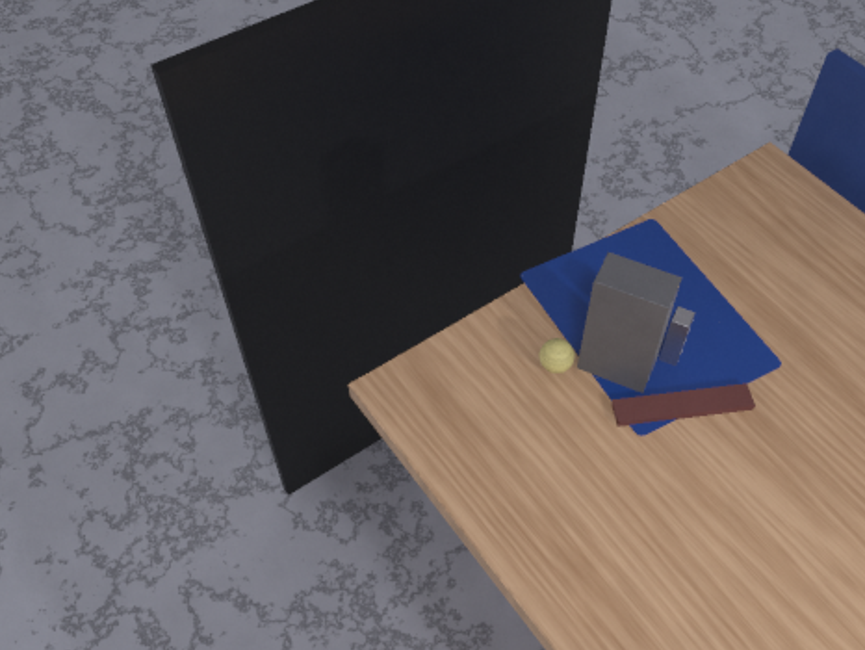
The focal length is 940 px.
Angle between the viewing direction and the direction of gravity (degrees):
36
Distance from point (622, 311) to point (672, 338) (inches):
4.3
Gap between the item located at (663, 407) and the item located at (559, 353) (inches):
2.3
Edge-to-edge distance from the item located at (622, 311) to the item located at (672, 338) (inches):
0.3
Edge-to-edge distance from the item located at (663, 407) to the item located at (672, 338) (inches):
1.5
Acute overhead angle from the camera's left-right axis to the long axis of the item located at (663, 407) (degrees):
7
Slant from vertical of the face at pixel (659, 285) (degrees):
90
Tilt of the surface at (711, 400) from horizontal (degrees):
2
